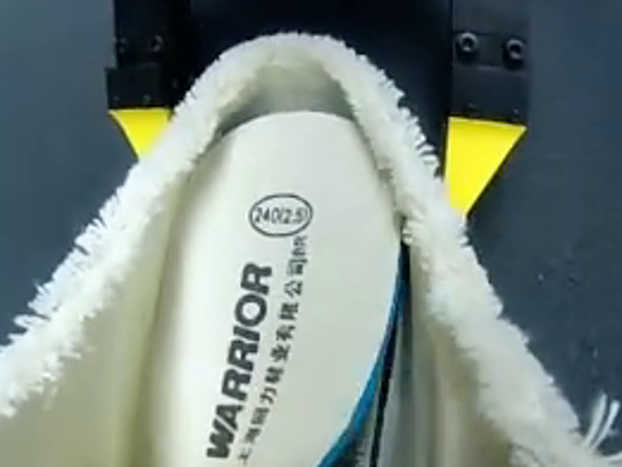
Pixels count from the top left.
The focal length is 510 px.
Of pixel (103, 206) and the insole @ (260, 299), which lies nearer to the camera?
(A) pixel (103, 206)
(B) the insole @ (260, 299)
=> B
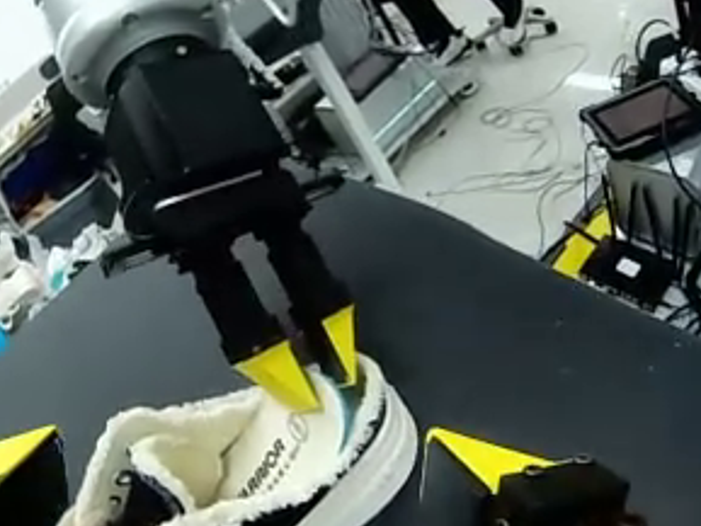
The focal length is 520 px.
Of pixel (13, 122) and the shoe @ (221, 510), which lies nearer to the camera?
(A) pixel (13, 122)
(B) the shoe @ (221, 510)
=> B
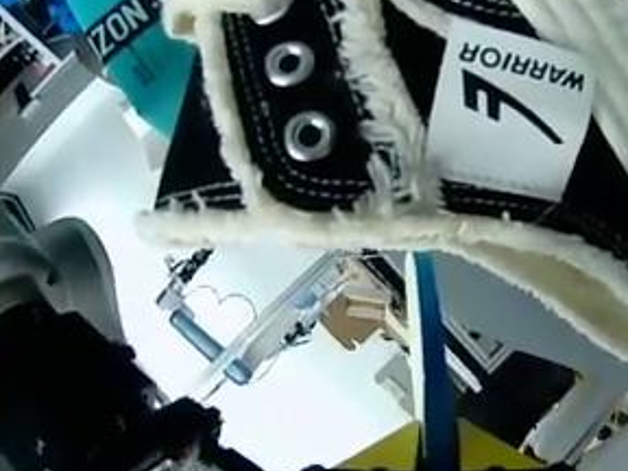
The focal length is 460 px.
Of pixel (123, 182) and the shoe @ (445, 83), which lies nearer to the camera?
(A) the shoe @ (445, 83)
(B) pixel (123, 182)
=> A
